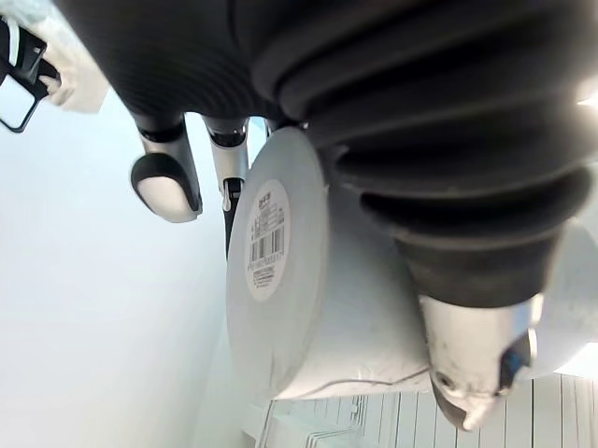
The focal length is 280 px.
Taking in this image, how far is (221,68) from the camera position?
0.225 ft

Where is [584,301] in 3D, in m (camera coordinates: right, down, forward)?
(0.103, 0.026, 0.103)

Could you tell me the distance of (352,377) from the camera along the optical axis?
79mm

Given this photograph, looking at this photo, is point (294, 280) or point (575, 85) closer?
point (575, 85)

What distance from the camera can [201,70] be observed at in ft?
0.230

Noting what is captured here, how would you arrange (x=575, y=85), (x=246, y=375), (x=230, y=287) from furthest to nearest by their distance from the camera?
(x=230, y=287)
(x=246, y=375)
(x=575, y=85)

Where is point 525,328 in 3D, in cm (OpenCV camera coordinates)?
(5.7, 2.5, 7.3)

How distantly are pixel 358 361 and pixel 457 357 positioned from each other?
28mm

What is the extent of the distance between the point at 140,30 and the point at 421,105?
6.2 centimetres

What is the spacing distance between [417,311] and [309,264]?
1.39 inches

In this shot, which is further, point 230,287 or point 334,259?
point 230,287

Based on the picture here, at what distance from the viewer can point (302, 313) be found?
0.076m

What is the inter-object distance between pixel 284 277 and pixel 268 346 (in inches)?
0.89

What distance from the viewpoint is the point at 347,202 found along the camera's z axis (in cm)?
7.3

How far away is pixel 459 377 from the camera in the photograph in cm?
8.3

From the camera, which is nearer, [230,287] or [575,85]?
[575,85]

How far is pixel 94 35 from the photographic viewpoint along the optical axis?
0.064m

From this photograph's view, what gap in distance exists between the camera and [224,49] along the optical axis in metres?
0.063

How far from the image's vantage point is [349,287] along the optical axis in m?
0.075

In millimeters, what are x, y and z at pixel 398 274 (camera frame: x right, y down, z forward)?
(26, 12, 80)

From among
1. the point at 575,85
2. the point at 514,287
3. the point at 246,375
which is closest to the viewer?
the point at 575,85

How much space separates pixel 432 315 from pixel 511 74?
0.193 ft

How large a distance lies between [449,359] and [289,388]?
4.6 cm
